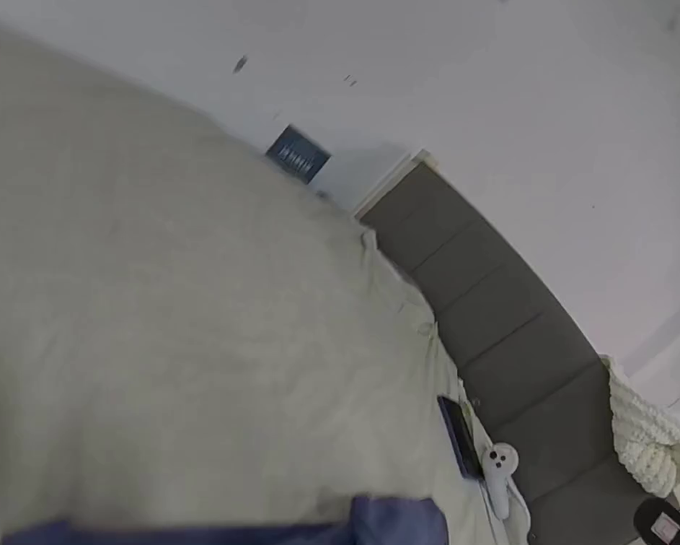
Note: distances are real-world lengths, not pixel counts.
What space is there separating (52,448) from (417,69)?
127.7 centimetres

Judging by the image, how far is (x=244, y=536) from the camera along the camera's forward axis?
0.794ft

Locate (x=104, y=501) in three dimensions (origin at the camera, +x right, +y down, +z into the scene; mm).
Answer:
(-136, 132, 184)

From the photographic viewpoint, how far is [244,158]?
92.1cm

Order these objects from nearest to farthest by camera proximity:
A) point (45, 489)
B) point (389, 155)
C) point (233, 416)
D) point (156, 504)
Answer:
1. point (45, 489)
2. point (156, 504)
3. point (233, 416)
4. point (389, 155)

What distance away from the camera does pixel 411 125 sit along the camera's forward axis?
1.27 metres

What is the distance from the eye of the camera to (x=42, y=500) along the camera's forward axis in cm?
15.4

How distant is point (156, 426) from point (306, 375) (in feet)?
0.71

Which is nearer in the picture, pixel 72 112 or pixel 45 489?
pixel 45 489

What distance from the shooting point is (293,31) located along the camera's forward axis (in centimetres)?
96.8

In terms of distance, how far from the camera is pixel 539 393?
737 mm

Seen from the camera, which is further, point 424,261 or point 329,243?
point 424,261

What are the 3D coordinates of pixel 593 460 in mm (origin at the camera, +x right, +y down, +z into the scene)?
(478, 302, 606)

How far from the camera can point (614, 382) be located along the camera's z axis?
24.13 inches

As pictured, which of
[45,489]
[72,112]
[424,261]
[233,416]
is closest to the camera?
[45,489]

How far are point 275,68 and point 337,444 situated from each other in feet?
3.16

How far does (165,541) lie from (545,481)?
702 millimetres

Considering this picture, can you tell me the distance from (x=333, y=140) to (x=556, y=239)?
1.33m

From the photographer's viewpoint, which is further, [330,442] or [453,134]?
[453,134]

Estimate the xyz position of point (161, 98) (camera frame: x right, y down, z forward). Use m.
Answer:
(-0.389, -0.425, 0.851)

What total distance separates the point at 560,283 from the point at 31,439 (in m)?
2.52

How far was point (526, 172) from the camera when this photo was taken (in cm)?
157.5

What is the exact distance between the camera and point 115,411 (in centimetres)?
23.5
